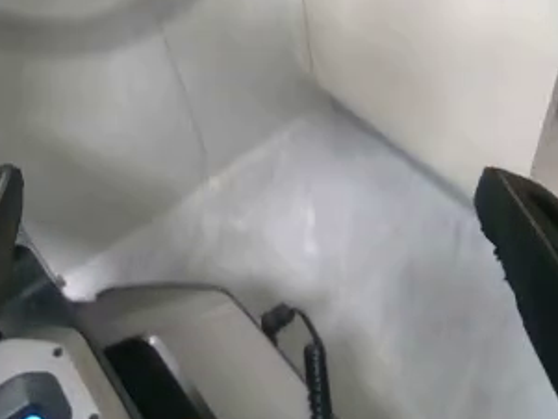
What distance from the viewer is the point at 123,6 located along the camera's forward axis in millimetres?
793

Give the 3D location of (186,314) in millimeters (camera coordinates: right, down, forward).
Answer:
(-110, 123, 705)

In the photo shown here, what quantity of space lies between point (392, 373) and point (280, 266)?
237 millimetres

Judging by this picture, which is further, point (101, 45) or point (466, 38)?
point (101, 45)

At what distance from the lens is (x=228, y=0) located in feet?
2.937

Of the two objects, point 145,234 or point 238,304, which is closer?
point 238,304

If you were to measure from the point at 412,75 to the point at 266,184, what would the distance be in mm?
420

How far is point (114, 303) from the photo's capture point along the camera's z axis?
73.7cm

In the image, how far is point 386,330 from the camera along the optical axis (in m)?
0.887

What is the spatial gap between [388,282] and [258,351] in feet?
1.025

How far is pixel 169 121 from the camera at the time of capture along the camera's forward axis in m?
0.977

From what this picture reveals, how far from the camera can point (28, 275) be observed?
17.99 inches

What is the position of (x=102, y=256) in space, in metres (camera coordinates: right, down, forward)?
(-0.328, 0.088, 1.095)

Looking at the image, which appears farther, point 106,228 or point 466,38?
point 106,228

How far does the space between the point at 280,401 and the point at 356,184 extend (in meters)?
0.453

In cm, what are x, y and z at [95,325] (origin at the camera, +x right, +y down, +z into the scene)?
(-22.4, 14.2, 71.8)

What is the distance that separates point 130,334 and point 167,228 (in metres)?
0.393

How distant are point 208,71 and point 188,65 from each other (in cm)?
3.7

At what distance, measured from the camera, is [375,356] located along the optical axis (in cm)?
87.6

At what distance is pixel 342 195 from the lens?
100.2 centimetres

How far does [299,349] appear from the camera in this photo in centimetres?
77.2
